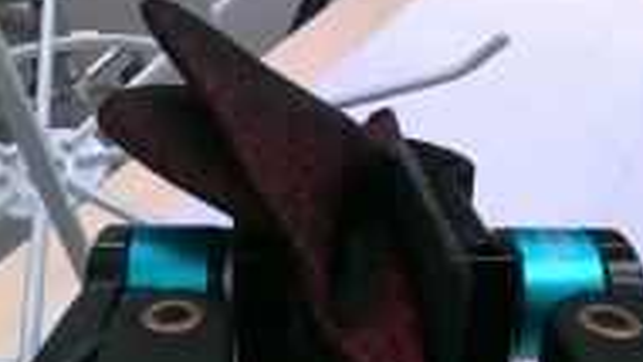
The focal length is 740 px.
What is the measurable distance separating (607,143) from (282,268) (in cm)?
40.9

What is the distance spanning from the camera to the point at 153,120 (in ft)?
0.311

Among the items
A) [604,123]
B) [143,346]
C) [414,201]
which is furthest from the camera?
[604,123]

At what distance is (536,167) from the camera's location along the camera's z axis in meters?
0.440

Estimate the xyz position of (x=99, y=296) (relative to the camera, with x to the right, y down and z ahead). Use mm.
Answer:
(-25, 13, 82)

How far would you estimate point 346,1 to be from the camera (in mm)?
613

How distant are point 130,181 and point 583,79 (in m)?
0.305

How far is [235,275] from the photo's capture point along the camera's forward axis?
83mm

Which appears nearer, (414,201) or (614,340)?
(614,340)

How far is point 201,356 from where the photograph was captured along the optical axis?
0.213ft

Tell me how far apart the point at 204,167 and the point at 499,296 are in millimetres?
38

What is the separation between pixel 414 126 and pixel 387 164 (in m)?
0.367

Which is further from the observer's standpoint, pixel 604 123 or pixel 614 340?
pixel 604 123

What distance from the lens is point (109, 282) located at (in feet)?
0.274

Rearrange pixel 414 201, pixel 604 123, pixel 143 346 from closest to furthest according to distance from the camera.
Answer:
pixel 143 346, pixel 414 201, pixel 604 123

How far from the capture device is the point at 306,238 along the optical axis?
0.085 metres

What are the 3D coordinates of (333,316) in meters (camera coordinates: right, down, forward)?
(0.001, 0.015, 0.082)

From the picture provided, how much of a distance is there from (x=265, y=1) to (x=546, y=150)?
1.536 meters

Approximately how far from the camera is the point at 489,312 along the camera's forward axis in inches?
3.21

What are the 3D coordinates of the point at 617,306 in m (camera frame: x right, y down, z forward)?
(0.030, 0.013, 0.076)

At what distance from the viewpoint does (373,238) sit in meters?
0.095

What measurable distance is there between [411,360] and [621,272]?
0.025 m
